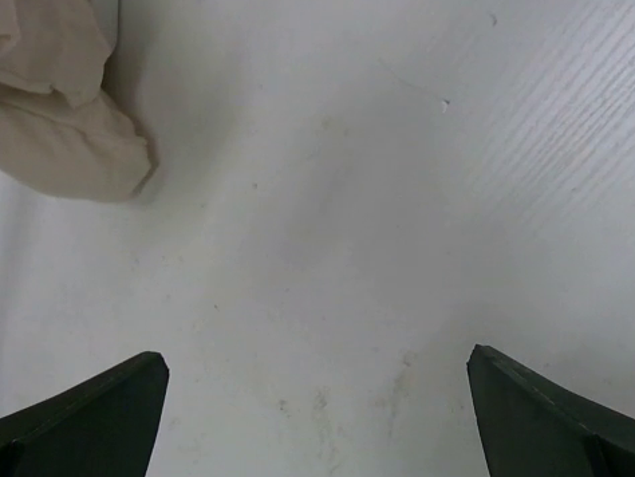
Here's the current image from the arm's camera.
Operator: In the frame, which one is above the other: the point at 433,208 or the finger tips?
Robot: The point at 433,208 appears above the finger tips in the frame.
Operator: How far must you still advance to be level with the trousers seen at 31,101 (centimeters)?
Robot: 19.9 centimeters more.
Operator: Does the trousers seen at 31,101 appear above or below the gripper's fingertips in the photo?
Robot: The trousers seen at 31,101 appears above the gripper's fingertips in the photo.
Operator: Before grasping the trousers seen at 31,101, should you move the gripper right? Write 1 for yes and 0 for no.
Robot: 0
